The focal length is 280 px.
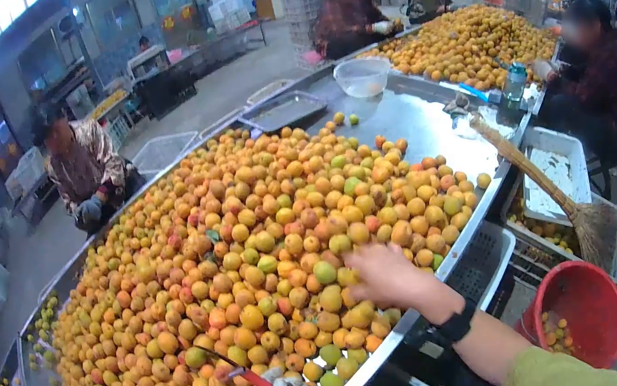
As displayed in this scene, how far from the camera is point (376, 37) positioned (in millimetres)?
1598

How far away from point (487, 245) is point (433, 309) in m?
0.618

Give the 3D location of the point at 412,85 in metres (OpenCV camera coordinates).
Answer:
(0.431, -0.464, 1.073)

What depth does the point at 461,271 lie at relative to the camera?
92.6 centimetres

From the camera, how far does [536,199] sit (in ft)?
2.311

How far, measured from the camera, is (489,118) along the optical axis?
2.667ft

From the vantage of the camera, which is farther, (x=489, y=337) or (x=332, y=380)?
(x=332, y=380)

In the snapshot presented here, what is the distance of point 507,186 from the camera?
79.2 centimetres

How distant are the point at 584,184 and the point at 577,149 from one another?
15.7cm

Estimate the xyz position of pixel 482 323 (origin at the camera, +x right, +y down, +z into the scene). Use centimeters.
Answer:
(21.5, 16.8, 27.5)

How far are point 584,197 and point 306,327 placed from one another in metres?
0.958

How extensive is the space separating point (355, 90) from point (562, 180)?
2.974ft

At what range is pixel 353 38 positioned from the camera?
5.287ft

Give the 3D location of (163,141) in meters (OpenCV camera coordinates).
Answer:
(-1.075, -0.373, 1.830)

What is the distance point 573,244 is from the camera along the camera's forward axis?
0.604 metres

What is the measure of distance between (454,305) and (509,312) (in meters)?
0.743

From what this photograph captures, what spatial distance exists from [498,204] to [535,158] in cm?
29.3

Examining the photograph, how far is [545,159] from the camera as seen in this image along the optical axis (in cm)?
77.3

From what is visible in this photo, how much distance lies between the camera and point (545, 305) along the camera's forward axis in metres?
1.044
